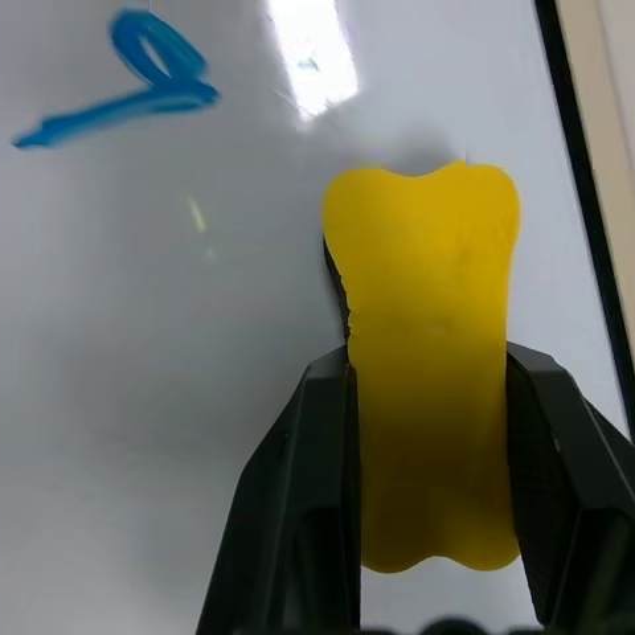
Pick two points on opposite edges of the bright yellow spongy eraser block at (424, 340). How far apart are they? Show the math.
Real span ≈ 6.4 cm
Edges: (420, 176), (430, 555)
Apparent span = √((430 - 420)² + (555 - 176)²) = 379 px
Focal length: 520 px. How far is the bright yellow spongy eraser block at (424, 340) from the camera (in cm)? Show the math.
Distance from the camera = focal length × real span / apparent span = 520 × 6.4 / 379 = 8.8 cm
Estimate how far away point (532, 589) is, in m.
0.078
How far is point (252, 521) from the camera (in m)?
0.062
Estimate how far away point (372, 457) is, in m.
0.084
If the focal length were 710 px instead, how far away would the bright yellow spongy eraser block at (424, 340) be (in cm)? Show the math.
Distance from the camera = focal length × real span / apparent span = 710 × 6.4 / 379 = 12.0 cm
